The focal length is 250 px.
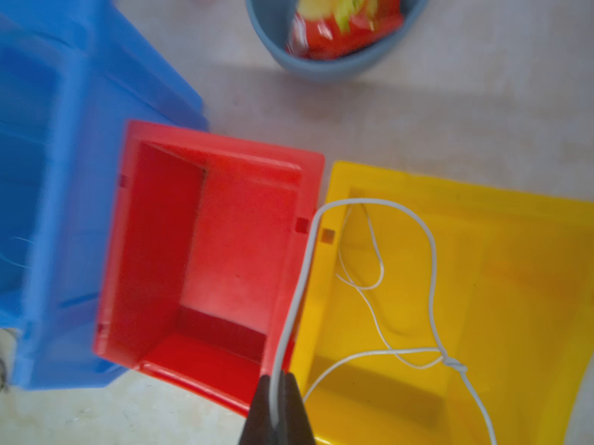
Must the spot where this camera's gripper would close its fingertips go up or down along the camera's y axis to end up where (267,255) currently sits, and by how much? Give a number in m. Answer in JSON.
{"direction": "up", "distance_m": 0.029}

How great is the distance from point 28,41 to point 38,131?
0.064 m

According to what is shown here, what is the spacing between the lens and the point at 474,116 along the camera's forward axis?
0.187 metres

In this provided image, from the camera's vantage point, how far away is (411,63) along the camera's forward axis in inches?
7.58

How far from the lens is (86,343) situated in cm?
14.0

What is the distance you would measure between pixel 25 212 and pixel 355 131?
290mm

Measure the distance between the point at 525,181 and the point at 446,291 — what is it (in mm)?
85

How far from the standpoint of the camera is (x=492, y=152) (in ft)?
0.607

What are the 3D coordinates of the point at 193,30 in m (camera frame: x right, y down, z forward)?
(-0.091, -0.155, 0.219)

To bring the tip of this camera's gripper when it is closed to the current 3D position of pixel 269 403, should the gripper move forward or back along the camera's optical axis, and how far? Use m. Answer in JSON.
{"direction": "back", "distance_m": 0.019}

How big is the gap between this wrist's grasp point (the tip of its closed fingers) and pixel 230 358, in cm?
13.6

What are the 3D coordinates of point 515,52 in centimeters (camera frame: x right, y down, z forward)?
(14.2, -10.3, 18.3)

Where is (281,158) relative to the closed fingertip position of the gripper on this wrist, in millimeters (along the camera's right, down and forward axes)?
(-1, -86, 38)

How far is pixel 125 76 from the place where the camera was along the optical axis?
13.0 cm

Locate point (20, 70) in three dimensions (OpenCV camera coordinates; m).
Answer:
(-0.210, -0.108, 0.179)

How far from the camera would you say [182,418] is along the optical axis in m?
0.226

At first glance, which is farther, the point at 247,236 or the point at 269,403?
the point at 247,236

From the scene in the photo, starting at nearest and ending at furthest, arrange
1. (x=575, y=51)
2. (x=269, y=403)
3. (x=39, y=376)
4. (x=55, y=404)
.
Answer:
(x=269, y=403) < (x=39, y=376) < (x=575, y=51) < (x=55, y=404)

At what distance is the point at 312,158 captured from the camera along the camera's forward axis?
12.8 centimetres

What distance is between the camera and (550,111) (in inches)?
7.09

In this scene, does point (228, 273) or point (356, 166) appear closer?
point (356, 166)

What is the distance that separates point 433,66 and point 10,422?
0.563m

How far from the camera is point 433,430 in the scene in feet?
0.594

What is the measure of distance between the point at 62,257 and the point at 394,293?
208 mm

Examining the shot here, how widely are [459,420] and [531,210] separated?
13.3 centimetres

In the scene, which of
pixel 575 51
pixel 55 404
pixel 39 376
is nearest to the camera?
pixel 39 376
